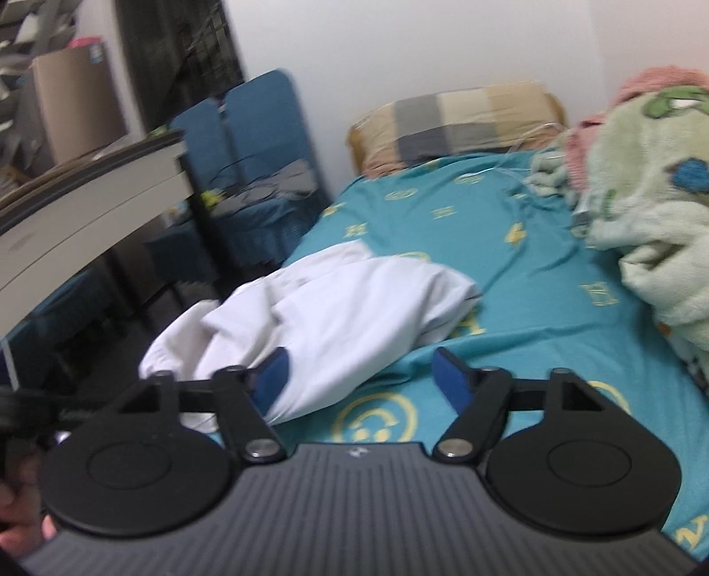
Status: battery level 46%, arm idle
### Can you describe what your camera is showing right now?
My gripper is in front of a bed with a teal patterned sheet, where a crumpled white cloth lies in the middle, a plaid pillow is at the far end and a fluffy blanket is piled on the right, with blue chairs and a table to the left.

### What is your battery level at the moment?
My battery level is 46%.

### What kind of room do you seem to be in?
I seem to be in a bedroom.

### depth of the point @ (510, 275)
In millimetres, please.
roughly 386 mm

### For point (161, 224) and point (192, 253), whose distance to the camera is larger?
point (161, 224)

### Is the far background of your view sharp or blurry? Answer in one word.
Blurry

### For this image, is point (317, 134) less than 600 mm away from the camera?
no

